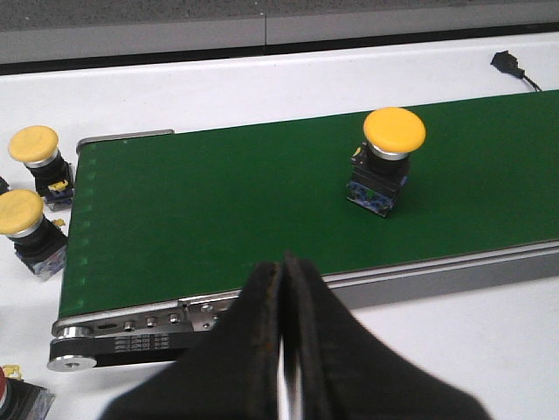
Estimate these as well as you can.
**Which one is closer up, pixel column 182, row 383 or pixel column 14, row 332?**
It looks like pixel column 182, row 383 is nearer.

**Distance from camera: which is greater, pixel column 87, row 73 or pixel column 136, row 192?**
It's pixel column 87, row 73.

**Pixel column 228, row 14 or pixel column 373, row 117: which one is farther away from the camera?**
Pixel column 228, row 14, it's more distant.

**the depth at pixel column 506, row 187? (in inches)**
Pixel column 506, row 187 sits about 13.3 inches away.

